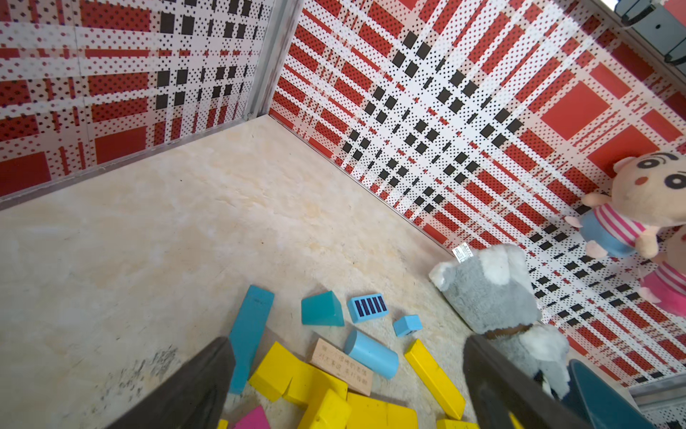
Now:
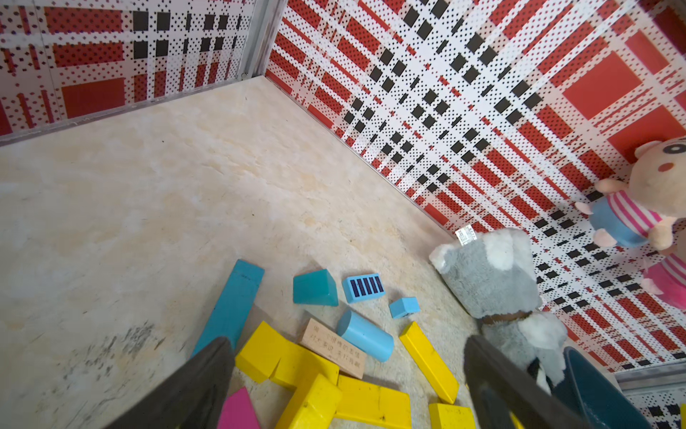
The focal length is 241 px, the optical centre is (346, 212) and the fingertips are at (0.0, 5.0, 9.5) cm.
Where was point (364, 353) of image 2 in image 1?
[371, 370]
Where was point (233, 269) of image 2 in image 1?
[246, 294]
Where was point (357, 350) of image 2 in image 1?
[364, 367]
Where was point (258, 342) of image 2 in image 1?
[272, 361]
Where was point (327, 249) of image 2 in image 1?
[331, 272]
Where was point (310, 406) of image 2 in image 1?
[322, 420]
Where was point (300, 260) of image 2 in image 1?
[307, 284]
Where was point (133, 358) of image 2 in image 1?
[160, 380]
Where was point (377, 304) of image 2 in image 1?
[381, 323]
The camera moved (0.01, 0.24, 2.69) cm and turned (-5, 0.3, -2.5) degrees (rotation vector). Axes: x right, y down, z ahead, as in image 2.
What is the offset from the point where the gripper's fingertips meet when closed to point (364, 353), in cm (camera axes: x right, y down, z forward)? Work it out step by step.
Match in image 1: (371, 370)
Lens distortion: small
With the camera's turn undone = (371, 370) rotated by (5, -0.3, 2.5) degrees = (362, 342)
Parallax in y = 342 - 353 = -11 px
Pixels from centre = 342 - 212 = 130 px
Depth = (focal length * move down - pixels from centre * move ahead) / parallax = (241 * 0.24 - 130 * 2.69) / (-11) = (57.84 - 349.7) / (-11) = -291.86 / (-11) = 26.5 cm
Right of the camera ≈ 2.0 cm
Down from the camera ≈ 14.5 cm
From the fingertips = (right, down, depth) - fingertips = (2.0, 14.5, 26.5) - (0.0, 5.0, 9.5) = (2.0, 9.5, 17.0) cm
Between the fingers? no
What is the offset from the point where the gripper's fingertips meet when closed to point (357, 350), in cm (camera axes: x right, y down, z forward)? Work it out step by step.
Match in image 1: (364, 367)
Lens distortion: small, but non-square pixels can throw off triangulation
Estimated depth ≈ 26.2 cm
Right of the camera ≈ 1.2 cm
Down from the camera ≈ 14.0 cm
From the fingertips = (right, down, depth) - fingertips = (1.2, 14.0, 26.2) - (0.0, 5.0, 9.5) = (1.2, 9.0, 16.7) cm
Between the fingers? no
